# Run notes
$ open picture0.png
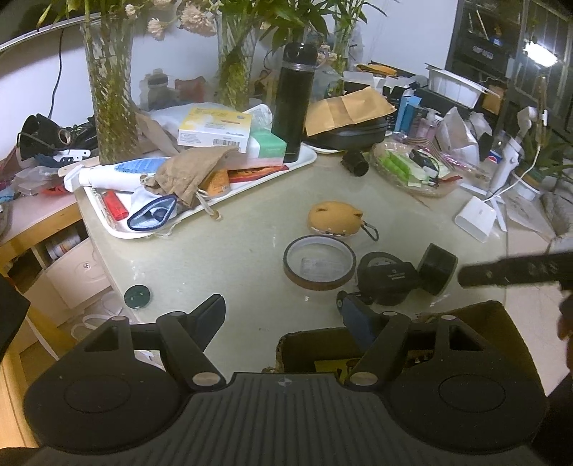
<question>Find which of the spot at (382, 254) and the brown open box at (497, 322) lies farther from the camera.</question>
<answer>the spot at (382, 254)</answer>
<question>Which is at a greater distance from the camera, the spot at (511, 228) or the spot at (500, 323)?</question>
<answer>the spot at (511, 228)</answer>
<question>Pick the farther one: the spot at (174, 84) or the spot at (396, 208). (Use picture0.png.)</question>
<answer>the spot at (174, 84)</answer>
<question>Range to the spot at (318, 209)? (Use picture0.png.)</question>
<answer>33.0 cm</answer>
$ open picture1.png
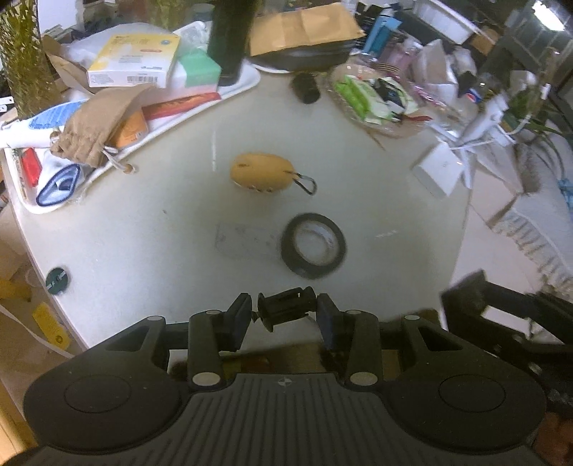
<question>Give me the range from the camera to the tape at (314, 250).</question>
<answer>30.2 cm</answer>
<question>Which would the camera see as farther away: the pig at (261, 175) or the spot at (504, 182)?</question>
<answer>the spot at (504, 182)</answer>
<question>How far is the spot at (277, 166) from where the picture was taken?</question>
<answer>27.4 cm</answer>
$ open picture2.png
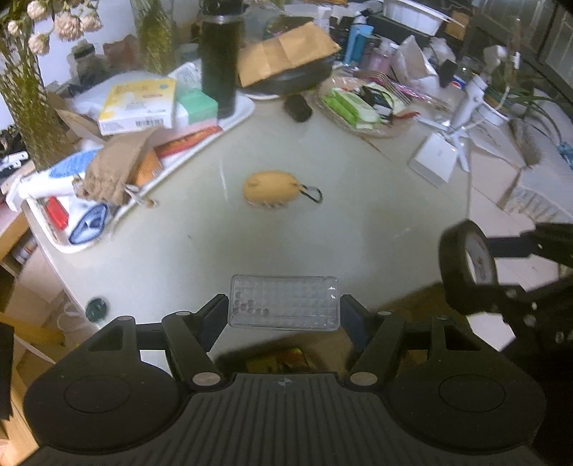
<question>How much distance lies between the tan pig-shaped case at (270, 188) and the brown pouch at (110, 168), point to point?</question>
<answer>20.3 cm</answer>
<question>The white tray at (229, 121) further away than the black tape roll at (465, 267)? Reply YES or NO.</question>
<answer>YES</answer>
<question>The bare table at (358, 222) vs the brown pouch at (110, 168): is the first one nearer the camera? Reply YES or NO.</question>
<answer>NO</answer>
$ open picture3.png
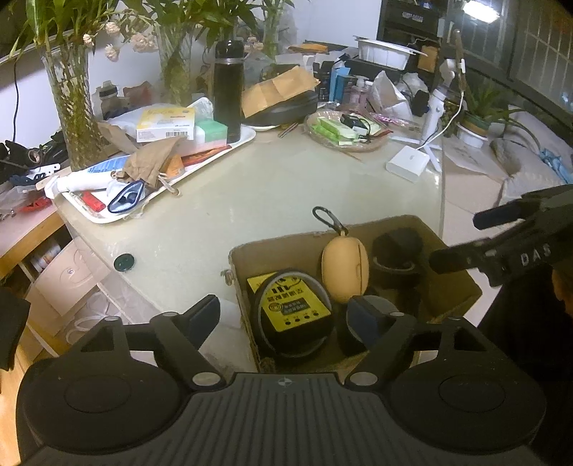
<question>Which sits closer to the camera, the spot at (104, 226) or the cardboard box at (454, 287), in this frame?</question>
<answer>the cardboard box at (454, 287)</answer>
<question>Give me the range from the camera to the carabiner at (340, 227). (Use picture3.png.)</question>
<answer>27.7 cm</answer>
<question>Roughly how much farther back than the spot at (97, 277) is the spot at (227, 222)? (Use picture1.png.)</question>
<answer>6.7 cm</answer>
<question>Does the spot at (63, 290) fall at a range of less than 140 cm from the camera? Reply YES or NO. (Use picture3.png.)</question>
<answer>YES</answer>
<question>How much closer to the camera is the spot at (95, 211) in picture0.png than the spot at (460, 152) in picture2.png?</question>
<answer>15.2 cm</answer>
